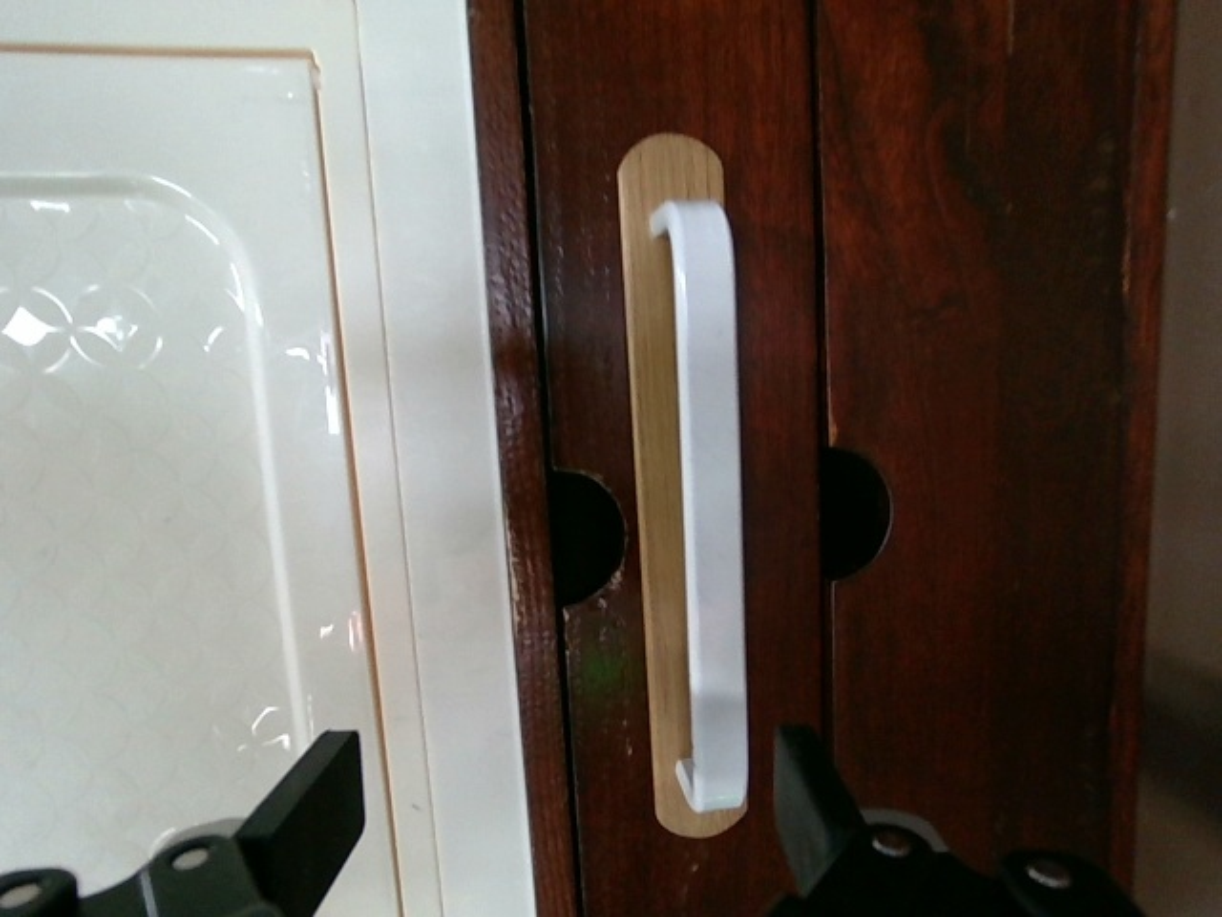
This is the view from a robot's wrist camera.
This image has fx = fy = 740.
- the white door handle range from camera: 19.7 cm
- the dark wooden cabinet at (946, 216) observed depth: 21.1 cm
